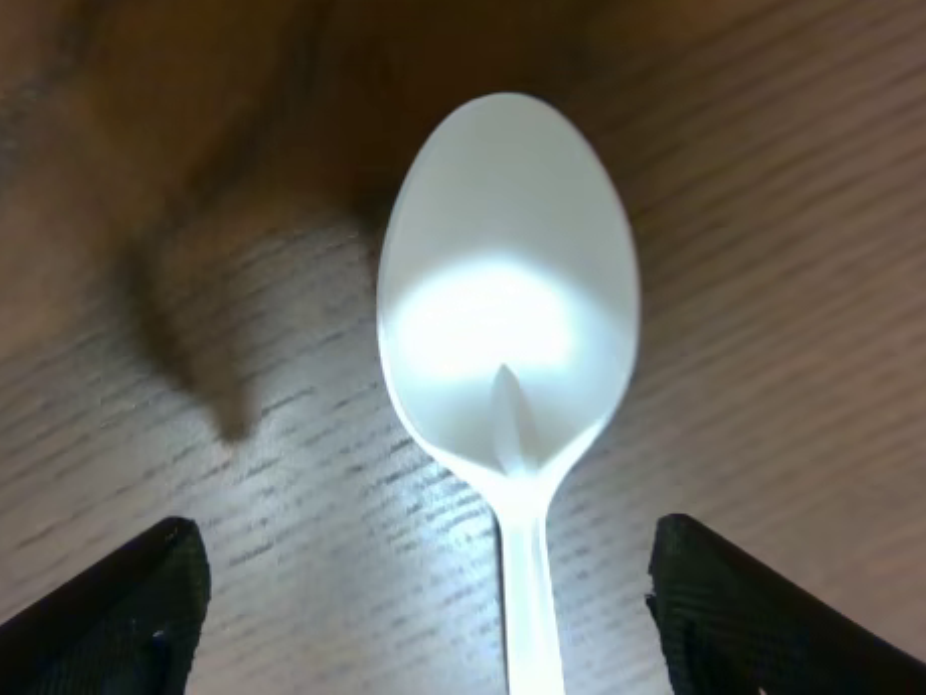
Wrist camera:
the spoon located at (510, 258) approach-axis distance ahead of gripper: 14 mm
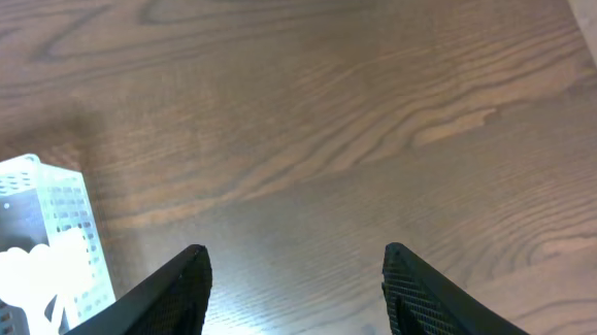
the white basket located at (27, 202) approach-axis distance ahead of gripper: 253 mm
